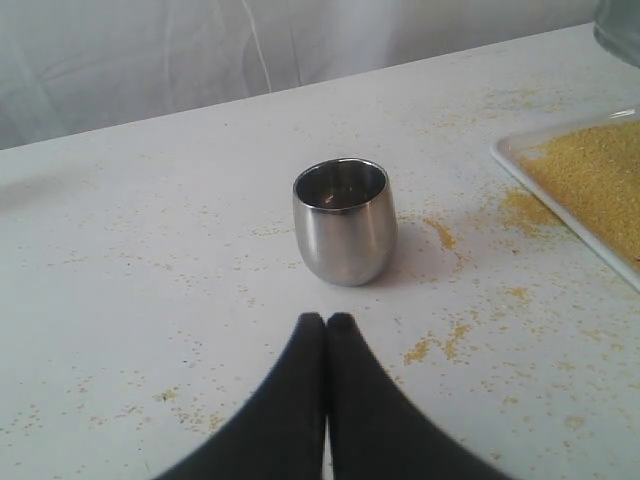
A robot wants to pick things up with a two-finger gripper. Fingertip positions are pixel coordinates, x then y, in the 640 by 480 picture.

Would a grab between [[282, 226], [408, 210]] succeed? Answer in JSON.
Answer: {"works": true}

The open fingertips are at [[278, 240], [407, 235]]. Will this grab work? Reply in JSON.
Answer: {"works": true}

